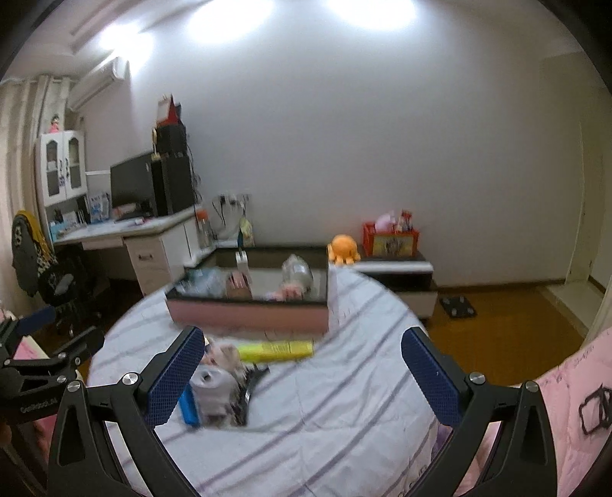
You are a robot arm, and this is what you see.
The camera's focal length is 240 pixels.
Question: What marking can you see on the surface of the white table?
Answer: Grey, marble-like diagonal streaks

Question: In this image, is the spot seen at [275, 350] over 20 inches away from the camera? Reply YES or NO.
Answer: NO.

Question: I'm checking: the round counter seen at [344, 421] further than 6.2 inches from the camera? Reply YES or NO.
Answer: YES.

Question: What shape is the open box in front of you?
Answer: Rectangular

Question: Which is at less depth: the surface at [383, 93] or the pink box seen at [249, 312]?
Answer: The pink box seen at [249, 312].

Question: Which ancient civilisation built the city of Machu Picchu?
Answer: The Inca

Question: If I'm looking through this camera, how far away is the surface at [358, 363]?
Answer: 10.8 inches.

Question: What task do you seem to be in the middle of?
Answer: I seem to be sorting or tidying small items between the table and an open box.

